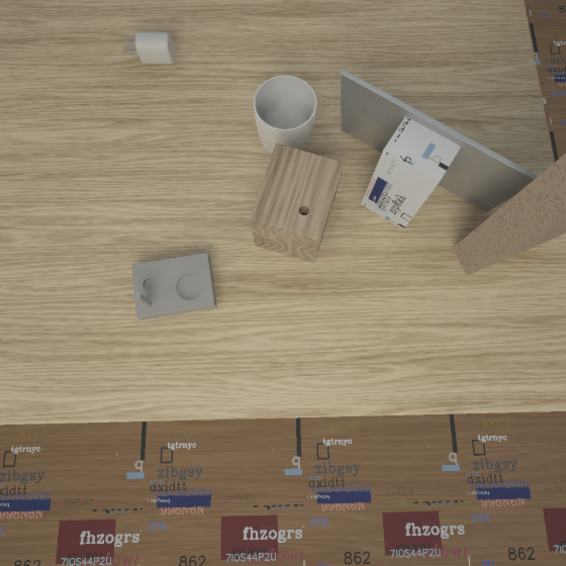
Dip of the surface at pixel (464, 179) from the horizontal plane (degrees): 76
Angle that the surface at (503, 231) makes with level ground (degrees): 90
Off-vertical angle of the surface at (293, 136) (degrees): 1
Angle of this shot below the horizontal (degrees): 76
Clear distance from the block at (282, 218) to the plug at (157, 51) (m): 0.186
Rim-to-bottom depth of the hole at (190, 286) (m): 0.003
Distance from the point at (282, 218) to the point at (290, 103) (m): 0.168
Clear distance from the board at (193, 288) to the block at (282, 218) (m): 0.047
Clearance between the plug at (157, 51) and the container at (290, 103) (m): 0.124
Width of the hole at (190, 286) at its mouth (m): 0.027
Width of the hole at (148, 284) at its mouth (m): 0.010
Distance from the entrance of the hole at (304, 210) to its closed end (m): 0.016
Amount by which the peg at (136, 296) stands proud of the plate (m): 0.035
